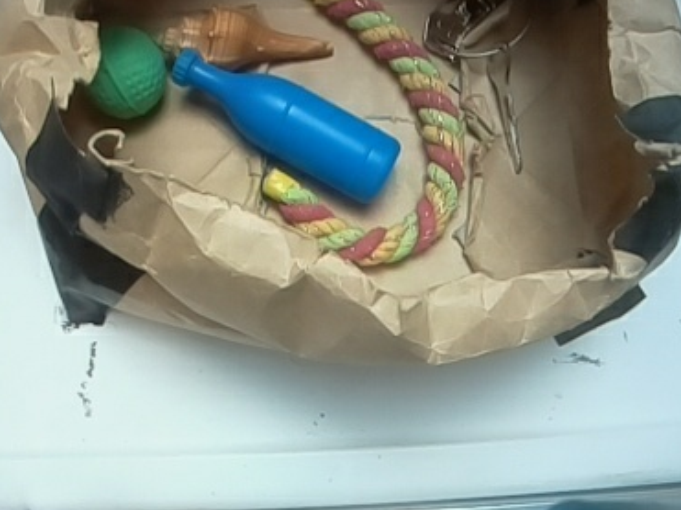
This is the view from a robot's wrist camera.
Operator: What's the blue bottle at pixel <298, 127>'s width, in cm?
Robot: 3.4 cm
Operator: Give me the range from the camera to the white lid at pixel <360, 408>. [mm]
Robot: 296 mm
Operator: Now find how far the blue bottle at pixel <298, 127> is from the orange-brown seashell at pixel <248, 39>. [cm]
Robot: 5.4 cm
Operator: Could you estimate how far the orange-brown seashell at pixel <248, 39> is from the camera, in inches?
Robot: 11.2 in
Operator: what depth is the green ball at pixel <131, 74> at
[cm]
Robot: 26.9 cm
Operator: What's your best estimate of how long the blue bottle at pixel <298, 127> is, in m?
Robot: 0.111 m
